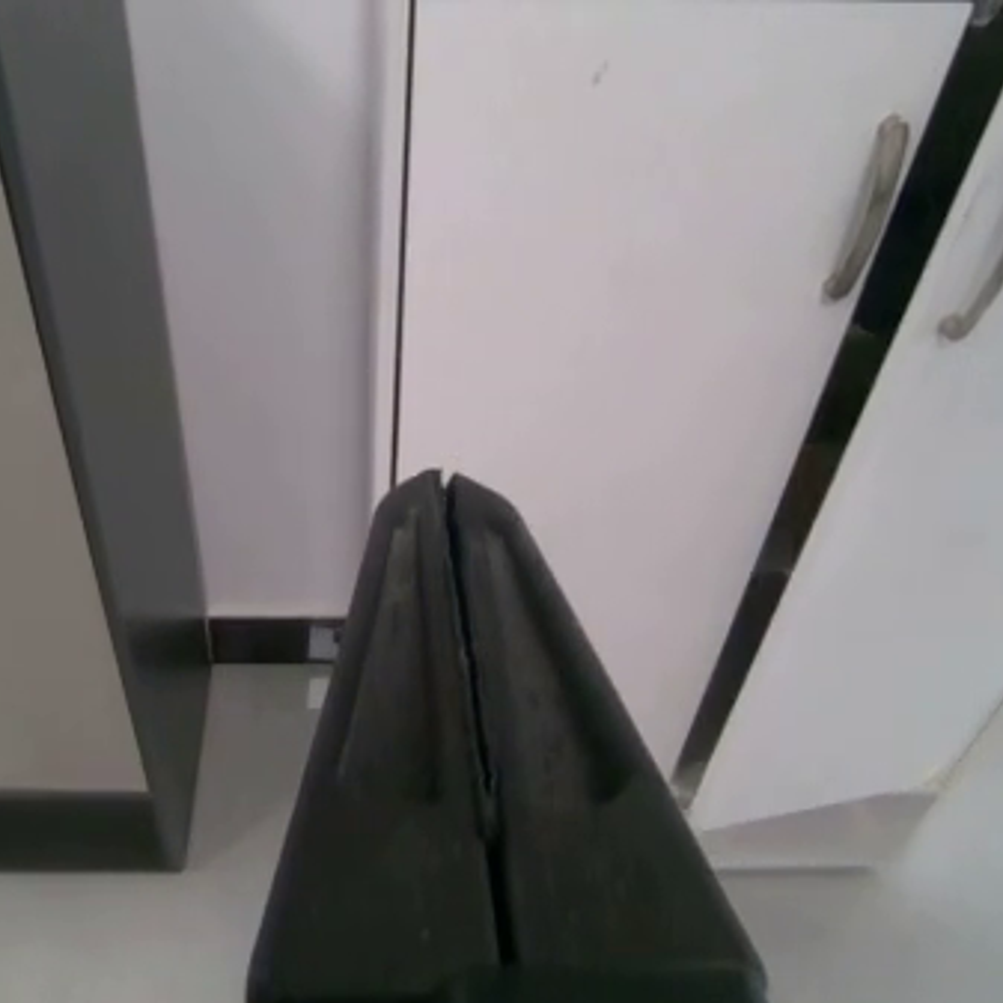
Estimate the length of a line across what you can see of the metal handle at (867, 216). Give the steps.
Physical span ≈ 9.2 cm
Edge pixels: (839, 299), (901, 119)
Apparent span = √((901 − 839)² + (299 − 119)²) = 190 px
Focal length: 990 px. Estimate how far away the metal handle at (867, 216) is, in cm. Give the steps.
Depth = focal length × physical span / apparent span = 990 × 9.2 / 190 = 47.9 cm
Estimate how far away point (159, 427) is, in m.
0.835
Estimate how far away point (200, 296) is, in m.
0.852
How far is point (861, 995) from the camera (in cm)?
91.0
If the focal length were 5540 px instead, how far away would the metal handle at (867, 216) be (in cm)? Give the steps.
Depth = focal length × physical span / apparent span = 5540 × 9.2 / 190 = 268.3 cm
